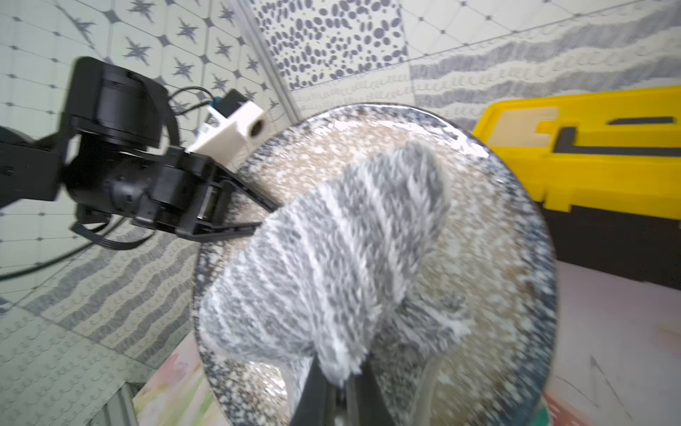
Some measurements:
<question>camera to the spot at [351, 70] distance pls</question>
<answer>approx. 55.9 centimeters</answer>
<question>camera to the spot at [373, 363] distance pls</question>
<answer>approx. 8.1 centimeters</answer>
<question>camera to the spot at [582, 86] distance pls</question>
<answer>approx. 35.8 centimeters</answer>
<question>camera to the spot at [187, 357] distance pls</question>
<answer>approx. 51.4 centimeters</answer>
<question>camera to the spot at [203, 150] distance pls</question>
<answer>approx. 21.7 centimeters</answer>
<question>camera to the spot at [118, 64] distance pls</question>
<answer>approx. 45.4 centimeters</answer>
